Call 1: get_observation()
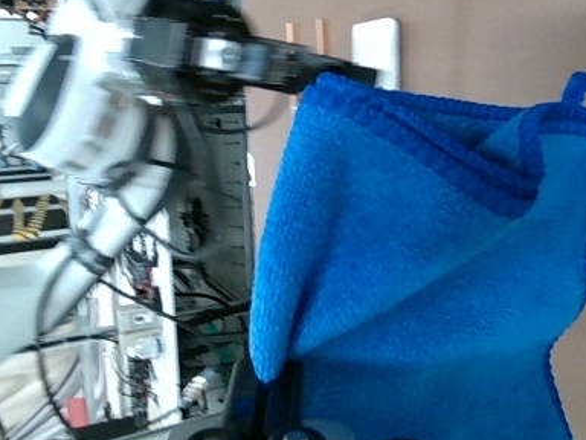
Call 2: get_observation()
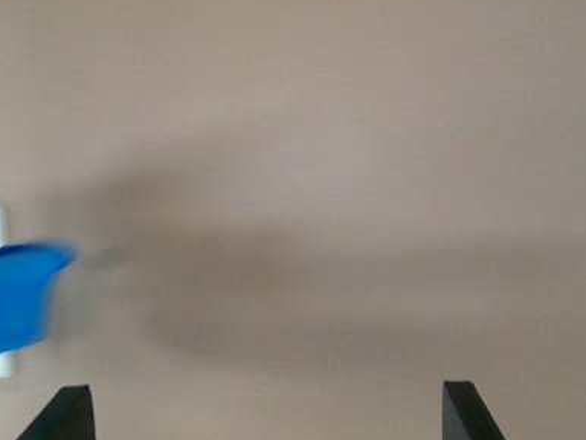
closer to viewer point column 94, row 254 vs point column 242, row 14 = Point column 242, row 14.
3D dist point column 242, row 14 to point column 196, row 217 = 210mm.
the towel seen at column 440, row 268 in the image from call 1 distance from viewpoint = 140mm.
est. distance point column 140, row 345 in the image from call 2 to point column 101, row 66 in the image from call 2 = 326mm.
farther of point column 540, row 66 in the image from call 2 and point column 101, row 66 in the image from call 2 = Point column 101, row 66 in the image from call 2.
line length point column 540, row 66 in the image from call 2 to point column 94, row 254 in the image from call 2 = 537mm.
